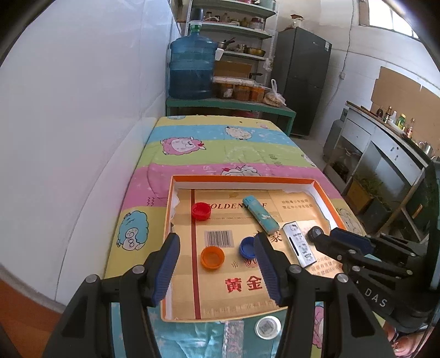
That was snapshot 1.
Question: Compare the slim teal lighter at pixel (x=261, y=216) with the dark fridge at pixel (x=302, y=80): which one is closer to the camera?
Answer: the slim teal lighter

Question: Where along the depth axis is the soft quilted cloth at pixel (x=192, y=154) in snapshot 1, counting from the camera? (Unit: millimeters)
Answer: ~410 millimeters

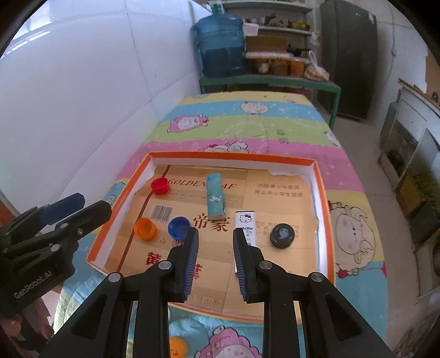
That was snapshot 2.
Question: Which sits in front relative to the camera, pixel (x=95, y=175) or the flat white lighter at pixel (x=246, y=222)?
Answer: the flat white lighter at pixel (x=246, y=222)

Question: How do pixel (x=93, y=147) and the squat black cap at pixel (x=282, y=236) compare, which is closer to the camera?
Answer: the squat black cap at pixel (x=282, y=236)

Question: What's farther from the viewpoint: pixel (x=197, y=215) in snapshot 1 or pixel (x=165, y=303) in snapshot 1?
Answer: pixel (x=197, y=215) in snapshot 1

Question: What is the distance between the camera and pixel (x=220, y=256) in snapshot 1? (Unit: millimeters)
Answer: ~208 millimeters

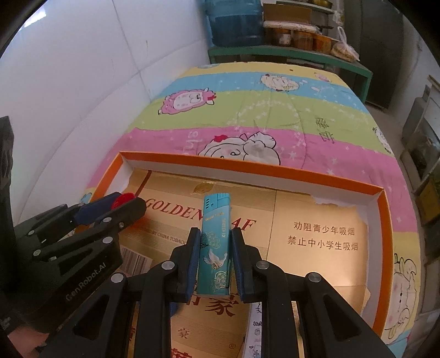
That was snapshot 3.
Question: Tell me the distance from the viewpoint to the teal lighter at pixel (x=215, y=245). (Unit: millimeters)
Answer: ~114 millimeters

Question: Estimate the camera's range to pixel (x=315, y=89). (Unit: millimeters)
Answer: ~278 millimeters

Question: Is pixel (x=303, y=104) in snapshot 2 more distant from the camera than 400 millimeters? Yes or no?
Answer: yes

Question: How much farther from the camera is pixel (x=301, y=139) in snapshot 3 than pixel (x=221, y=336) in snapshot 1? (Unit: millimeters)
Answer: 56 millimeters

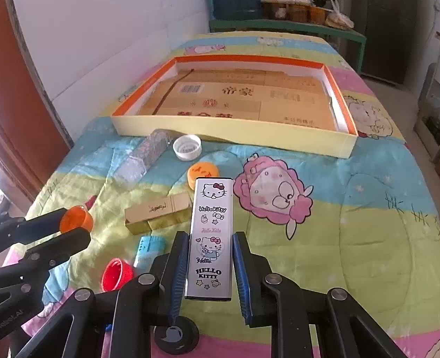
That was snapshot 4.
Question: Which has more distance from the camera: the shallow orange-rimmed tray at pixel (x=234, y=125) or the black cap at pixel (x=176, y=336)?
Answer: the shallow orange-rimmed tray

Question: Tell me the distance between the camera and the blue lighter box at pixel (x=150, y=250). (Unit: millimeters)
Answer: ~153 millimeters

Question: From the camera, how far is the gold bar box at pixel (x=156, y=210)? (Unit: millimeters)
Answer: ~171 millimeters

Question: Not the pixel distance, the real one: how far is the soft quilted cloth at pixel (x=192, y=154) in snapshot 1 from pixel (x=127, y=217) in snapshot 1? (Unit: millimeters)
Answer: ~228 millimeters

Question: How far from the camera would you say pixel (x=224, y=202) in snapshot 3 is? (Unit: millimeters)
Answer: ~135 millimeters

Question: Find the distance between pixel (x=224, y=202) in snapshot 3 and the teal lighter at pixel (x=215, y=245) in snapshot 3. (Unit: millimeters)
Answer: ~36 millimeters

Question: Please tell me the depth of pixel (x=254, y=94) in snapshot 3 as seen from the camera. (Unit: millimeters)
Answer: ~279 millimeters

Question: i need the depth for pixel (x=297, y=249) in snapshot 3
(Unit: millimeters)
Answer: ~123 millimeters

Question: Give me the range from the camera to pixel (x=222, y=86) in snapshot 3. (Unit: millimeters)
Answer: ~315 millimeters

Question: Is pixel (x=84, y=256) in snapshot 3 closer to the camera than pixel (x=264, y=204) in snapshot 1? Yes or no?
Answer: yes

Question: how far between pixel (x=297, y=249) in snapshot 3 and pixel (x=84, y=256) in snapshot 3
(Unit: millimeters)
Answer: ~152 millimeters

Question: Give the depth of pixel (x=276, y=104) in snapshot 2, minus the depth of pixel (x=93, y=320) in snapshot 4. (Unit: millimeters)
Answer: 421 millimeters

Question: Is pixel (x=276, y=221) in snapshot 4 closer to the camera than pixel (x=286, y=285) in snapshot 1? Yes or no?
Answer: no

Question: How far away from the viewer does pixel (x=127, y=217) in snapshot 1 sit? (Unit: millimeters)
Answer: ~249 millimeters

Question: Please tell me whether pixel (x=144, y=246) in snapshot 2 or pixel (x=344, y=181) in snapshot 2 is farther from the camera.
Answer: pixel (x=344, y=181) in snapshot 2

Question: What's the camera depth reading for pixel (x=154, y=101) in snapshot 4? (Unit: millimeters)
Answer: ~314 millimeters

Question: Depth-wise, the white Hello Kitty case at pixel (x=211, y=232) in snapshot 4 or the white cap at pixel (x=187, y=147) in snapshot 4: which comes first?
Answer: the white Hello Kitty case

